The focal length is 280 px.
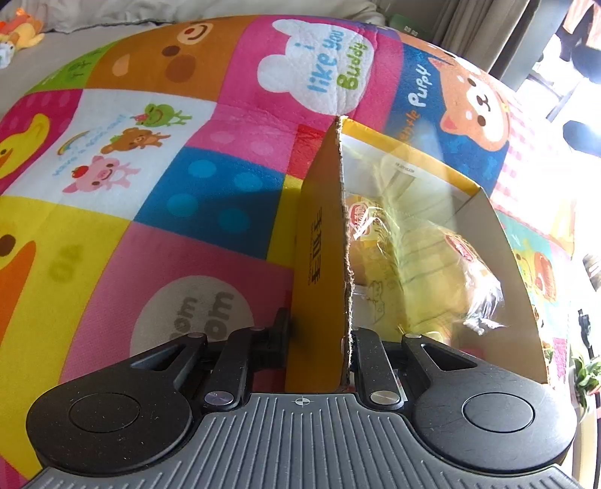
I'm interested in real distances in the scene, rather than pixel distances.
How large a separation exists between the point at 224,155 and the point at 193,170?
0.035 m

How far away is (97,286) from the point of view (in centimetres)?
13.4

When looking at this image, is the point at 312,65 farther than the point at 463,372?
Yes

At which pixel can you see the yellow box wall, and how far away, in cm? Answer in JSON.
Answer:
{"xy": [323, 263], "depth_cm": 13.0}

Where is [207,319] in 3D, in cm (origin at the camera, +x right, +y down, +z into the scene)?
(-5.7, 3.9, 15.0)

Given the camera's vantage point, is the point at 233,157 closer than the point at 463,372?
No

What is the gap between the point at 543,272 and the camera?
34.4 centimetres

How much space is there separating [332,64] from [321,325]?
0.979 feet

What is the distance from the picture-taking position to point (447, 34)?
56.3 cm

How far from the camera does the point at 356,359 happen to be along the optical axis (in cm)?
8.0

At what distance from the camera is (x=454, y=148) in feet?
1.055

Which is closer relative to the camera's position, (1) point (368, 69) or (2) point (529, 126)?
(1) point (368, 69)

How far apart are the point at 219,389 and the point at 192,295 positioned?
104mm

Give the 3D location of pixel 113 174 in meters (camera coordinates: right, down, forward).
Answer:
(-0.162, -0.064, 0.189)

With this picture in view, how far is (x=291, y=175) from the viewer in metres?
0.246

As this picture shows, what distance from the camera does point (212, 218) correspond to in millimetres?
191

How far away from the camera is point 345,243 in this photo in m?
0.112

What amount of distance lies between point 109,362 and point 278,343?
0.099 m
